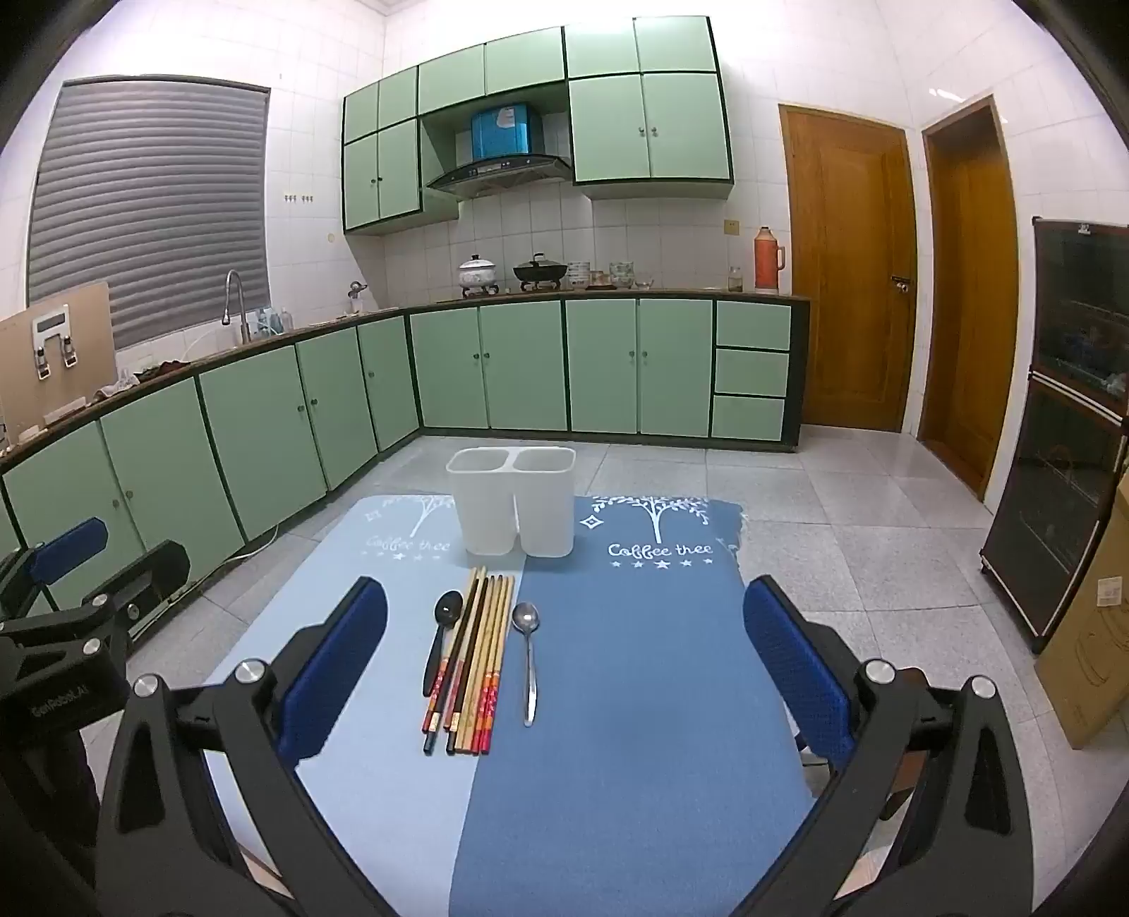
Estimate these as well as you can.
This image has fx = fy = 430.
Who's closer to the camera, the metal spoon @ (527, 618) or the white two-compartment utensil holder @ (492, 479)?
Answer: the metal spoon
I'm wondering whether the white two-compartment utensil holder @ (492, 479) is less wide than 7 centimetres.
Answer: no
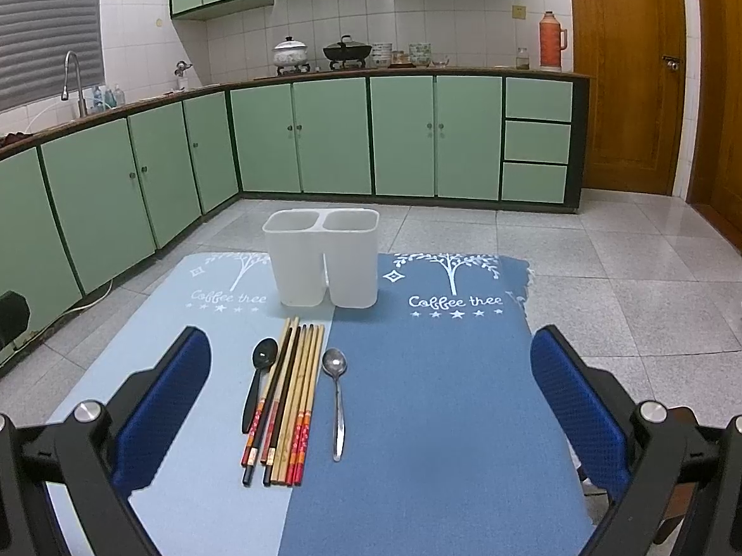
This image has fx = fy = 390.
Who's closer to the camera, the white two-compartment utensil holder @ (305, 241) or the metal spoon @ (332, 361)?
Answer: the metal spoon
